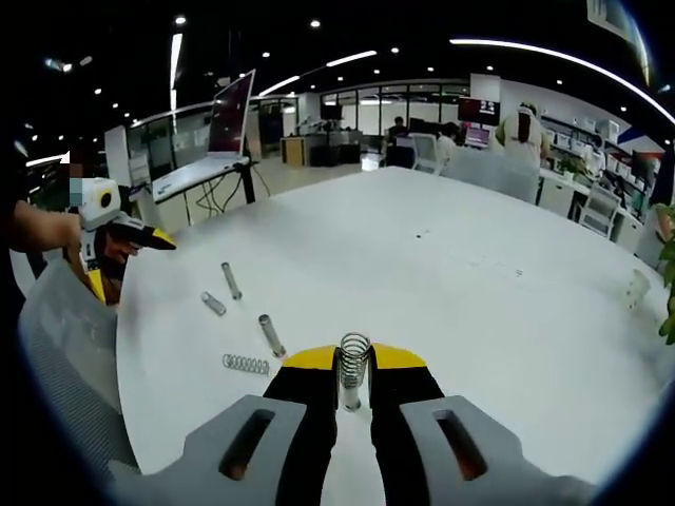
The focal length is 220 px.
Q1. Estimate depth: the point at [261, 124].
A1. 202.9 inches.

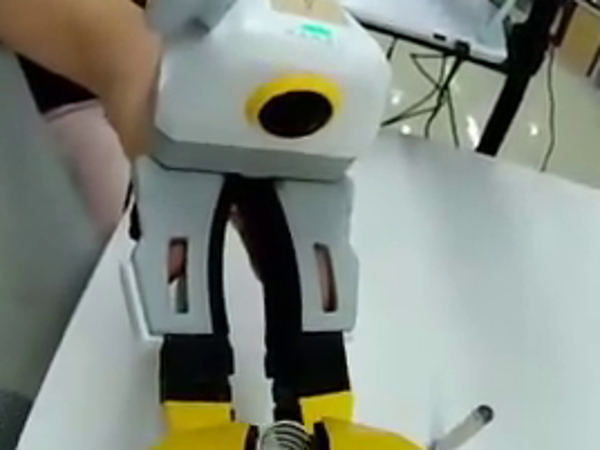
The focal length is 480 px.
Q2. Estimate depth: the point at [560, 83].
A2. 154.5 inches.

